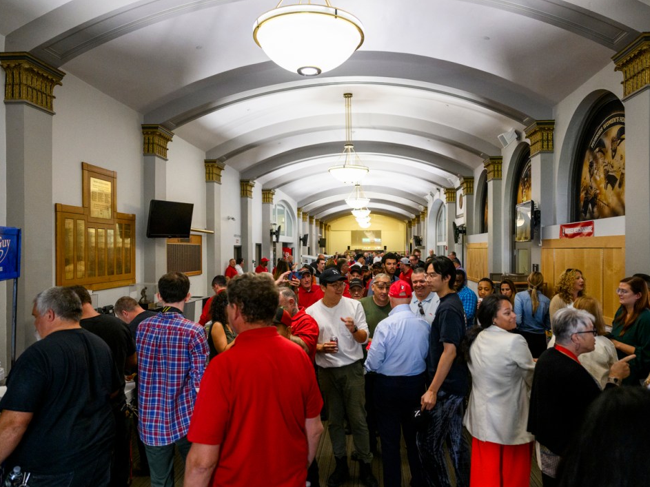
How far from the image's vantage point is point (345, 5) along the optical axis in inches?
228

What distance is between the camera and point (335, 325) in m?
3.64

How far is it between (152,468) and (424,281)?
2.19 m

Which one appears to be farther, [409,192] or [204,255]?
[409,192]

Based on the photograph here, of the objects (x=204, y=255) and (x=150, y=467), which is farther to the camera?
(x=204, y=255)

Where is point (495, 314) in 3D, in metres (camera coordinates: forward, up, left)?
(2.74, -0.43, -1.04)

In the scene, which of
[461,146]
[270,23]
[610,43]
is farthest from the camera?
[461,146]

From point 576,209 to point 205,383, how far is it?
7503 mm

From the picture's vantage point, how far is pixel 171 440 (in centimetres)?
275

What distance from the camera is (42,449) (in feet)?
7.17

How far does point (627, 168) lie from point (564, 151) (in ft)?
7.59

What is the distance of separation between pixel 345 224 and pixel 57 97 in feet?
113

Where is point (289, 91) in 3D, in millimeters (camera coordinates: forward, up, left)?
(8823, 2920, 670)

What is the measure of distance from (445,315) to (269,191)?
14017mm

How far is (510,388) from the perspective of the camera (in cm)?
267

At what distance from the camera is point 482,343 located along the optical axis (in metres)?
2.77

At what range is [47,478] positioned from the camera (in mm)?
2212

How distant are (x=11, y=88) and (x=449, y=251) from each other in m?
13.3

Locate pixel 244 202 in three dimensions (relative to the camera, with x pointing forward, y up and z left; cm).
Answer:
(1393, 125, 244)

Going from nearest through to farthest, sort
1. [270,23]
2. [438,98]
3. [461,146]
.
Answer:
1. [270,23]
2. [438,98]
3. [461,146]

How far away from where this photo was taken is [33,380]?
2.11 metres

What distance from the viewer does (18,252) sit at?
3.45 meters

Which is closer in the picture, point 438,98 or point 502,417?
point 502,417
